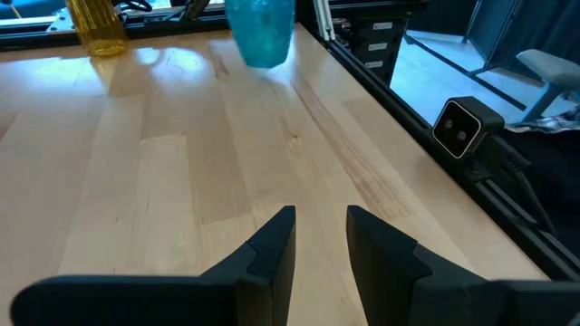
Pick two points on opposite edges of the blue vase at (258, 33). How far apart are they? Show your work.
Real size ≈ 7.4 cm
Edge pixels: (233, 33), (291, 33)
Size in pixels = 291 - 233 = 58 px
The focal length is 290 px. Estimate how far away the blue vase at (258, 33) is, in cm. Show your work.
Distance = focal length · real size / size in pixels = 290 · 7.4 / 58 = 37.0 cm
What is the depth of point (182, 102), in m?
0.362
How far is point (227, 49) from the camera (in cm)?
47.9
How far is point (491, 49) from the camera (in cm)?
221.3
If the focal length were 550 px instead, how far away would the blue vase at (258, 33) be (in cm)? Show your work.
Distance = focal length · real size / size in pixels = 550 · 7.4 / 58 = 70.2 cm
